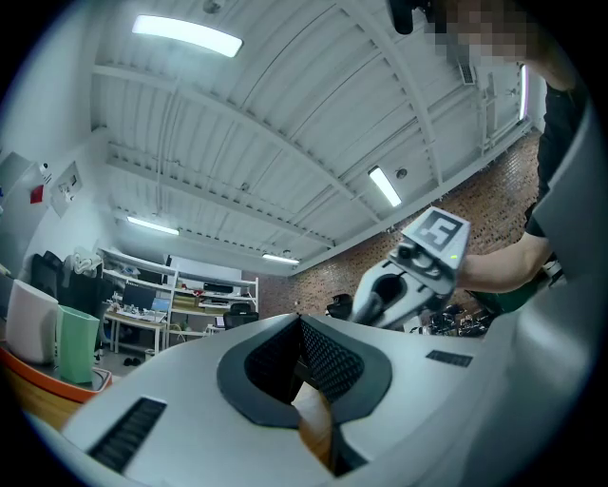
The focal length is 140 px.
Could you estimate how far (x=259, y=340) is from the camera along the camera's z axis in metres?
0.072

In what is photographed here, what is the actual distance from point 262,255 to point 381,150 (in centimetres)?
369.7

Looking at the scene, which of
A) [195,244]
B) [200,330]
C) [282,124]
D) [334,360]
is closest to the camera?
[334,360]

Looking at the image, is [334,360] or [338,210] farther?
[338,210]

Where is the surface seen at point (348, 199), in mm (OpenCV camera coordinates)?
(920, -861, 2735)

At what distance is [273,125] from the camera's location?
1.482m

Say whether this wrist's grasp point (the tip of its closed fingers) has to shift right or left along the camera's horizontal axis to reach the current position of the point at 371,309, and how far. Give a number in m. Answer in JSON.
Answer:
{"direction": "right", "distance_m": 0.077}

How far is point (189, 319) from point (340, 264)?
4065 millimetres

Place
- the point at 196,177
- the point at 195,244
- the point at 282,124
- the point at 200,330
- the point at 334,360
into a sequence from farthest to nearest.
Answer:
1. the point at 195,244
2. the point at 200,330
3. the point at 196,177
4. the point at 282,124
5. the point at 334,360

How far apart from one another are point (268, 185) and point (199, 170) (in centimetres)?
117.5

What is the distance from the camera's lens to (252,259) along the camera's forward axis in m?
4.356

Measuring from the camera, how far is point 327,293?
151.55 inches

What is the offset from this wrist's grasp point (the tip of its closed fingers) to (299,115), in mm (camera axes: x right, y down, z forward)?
(-37, -1589, 1296)

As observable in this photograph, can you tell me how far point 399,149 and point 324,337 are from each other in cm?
276.6

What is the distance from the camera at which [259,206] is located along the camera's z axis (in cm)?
273.3

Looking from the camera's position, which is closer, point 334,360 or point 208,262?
point 334,360

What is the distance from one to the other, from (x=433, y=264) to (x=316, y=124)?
2.047 metres

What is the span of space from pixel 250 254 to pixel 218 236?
3.370 feet

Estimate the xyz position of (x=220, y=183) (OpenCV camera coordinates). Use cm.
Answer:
(-137.3, -100.0, 214.0)

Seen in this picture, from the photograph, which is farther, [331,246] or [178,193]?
[331,246]

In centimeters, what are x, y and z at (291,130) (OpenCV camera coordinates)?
(-14.0, -143.0, 156.8)

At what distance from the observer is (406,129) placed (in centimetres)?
149.3

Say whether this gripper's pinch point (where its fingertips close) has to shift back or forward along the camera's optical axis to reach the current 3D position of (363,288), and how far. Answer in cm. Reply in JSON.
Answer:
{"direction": "forward", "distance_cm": 8.4}

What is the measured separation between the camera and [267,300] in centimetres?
551.9

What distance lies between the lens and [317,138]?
66.31 inches

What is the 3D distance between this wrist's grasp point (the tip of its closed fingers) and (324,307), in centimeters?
412.3

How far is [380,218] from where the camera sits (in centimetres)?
327.3
